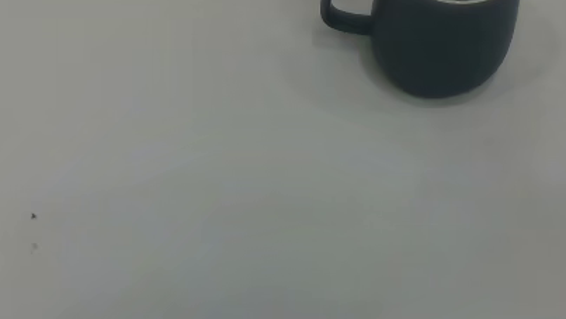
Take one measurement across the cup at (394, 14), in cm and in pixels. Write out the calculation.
Actual size ≈ 13.0 cm
Edges: (320, 14), (517, 14)
Apparent size = 517 − 320 = 197 px
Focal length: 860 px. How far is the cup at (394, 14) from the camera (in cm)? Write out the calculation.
Depth = focal length × actual size / apparent size = 860 × 13.0 / 197 = 56.8 cm
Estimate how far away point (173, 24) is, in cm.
60.7
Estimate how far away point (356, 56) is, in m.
0.598
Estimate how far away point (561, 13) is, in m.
0.618
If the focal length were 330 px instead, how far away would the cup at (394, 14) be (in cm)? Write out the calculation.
Depth = focal length × actual size / apparent size = 330 × 13.0 / 197 = 21.8 cm
